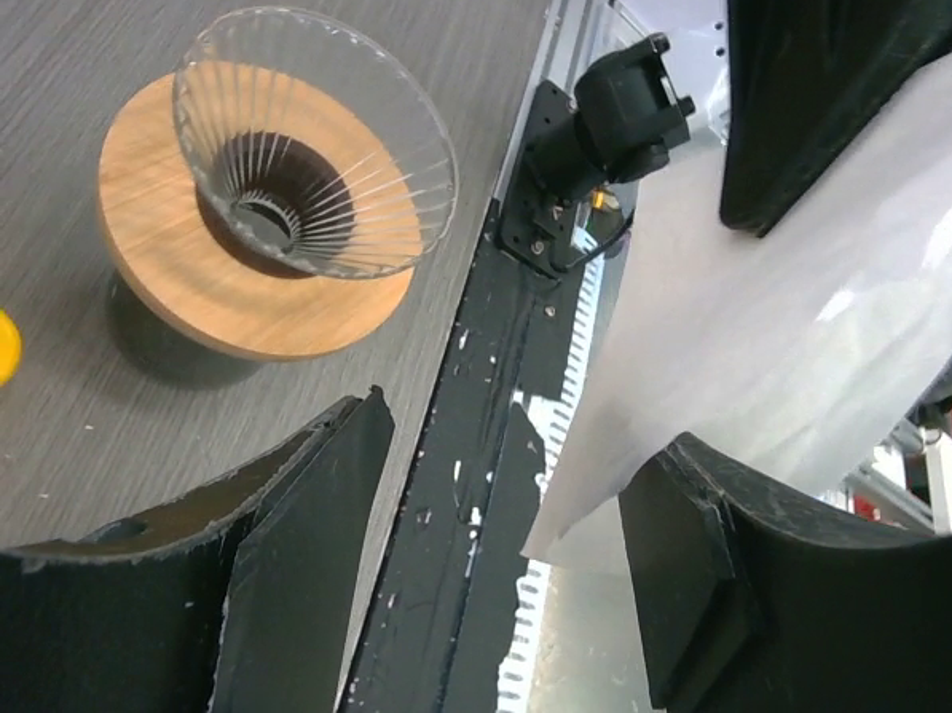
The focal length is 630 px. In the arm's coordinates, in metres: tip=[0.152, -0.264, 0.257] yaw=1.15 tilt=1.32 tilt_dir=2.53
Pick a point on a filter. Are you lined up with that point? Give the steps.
Filter: pixel (830, 315)
Where the gripper would land if lowered vertically: (232, 504)
Gap right in the picture ≈ 0.030 m
Gap up in the picture ≈ 0.008 m
Picture right, in the arm's axes = (cos(yaw), sin(yaw)) = (cos(1.15), sin(1.15)) = (0.408, 0.913)
Picture up, in the arm's axes = (-sin(yaw), cos(yaw)) = (-0.913, 0.408)
Move = gap right * picture right + gap up * picture up = 0.030 * (0.408, 0.913) + 0.008 * (-0.913, 0.408) = (0.005, 0.031) m
Goal = tip + move = (0.152, -0.264) + (0.005, 0.031) = (0.157, -0.233) m
Distance to move = sqrt(0.005^2 + 0.031^2) = 0.031 m
Lined up (within 0.02 m)? 0.031 >= 0.02, so no
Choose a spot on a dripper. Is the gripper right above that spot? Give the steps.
Dripper: pixel (311, 139)
Where the gripper would land if lowered vertically: (232, 504)
Gap right in the picture ≈ -0.026 m, after correcting for the viewing angle (in raw pixels, the point is right of the landing spot)
Gap up in the picture ≈ 0.129 m
Picture right, in the arm's axes = (cos(yaw), sin(yaw)) = (cos(1.15), sin(1.15)) = (0.408, 0.913)
Picture up, in the arm's axes = (-sin(yaw), cos(yaw)) = (-0.913, 0.408)
Move = gap right * picture right + gap up * picture up = -0.026 * (0.408, 0.913) + 0.129 * (-0.913, 0.408) = (-0.128, 0.029) m
Goal = tip + move = (0.152, -0.264) + (-0.128, 0.029) = (0.024, -0.235) m
Distance to move = sqrt((-0.128)^2 + 0.029^2) = 0.131 m
Lined up (within 0.02 m)? 0.131 >= 0.02, so no
